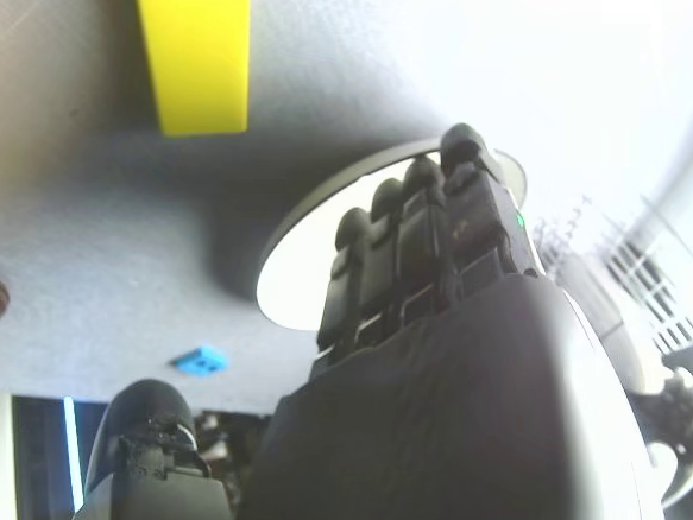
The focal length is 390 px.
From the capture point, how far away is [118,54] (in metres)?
0.132

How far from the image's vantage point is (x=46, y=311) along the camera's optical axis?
8.47 inches

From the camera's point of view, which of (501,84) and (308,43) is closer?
(308,43)

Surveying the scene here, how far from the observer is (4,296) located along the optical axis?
0.191m

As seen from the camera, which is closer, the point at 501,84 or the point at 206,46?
the point at 206,46

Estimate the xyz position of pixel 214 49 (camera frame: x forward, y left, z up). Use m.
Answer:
(0.127, 0.041, 0.066)

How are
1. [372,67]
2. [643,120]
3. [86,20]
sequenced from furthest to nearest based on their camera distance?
[643,120], [372,67], [86,20]

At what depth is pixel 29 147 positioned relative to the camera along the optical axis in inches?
5.69

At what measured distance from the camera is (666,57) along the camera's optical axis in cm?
25.0

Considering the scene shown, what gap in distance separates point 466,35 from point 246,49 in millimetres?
104

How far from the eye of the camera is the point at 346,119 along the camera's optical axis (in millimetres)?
188

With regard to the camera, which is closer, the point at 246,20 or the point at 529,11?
the point at 246,20

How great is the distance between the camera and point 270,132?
178mm

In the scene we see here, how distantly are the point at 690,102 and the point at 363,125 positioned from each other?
11.85 inches

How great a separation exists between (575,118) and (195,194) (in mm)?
246

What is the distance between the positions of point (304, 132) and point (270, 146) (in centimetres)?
1.7

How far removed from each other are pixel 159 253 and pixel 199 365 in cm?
15.1

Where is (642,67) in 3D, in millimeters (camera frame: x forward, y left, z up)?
(249, -192, 125)

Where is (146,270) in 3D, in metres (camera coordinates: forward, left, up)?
(0.219, 0.109, -0.006)

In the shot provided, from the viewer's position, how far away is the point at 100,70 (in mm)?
134

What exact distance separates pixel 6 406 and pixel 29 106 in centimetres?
51.1

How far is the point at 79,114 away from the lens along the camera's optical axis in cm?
14.2

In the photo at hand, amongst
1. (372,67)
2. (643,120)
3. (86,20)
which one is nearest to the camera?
(86,20)
